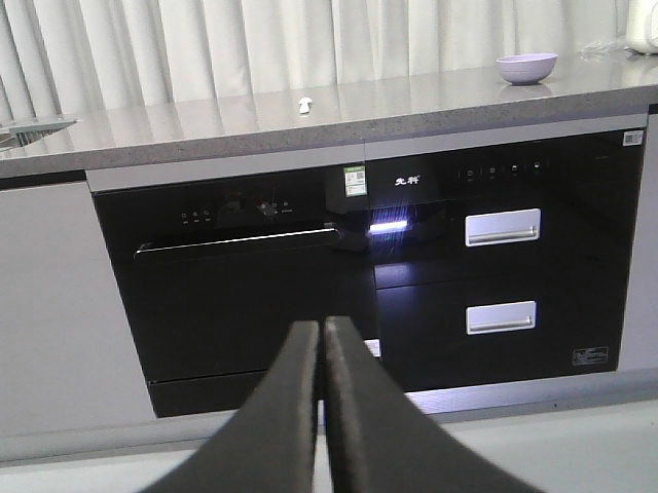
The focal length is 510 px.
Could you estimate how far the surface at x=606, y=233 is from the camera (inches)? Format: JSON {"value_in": 45.1}
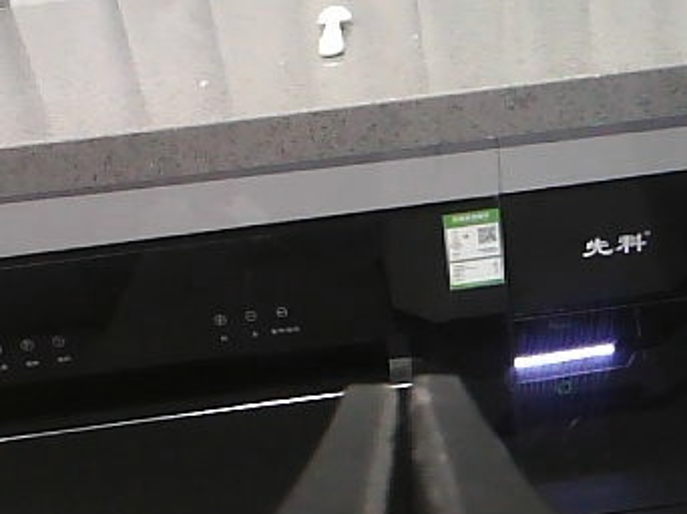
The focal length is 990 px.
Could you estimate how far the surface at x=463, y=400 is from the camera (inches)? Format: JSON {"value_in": 4.4}
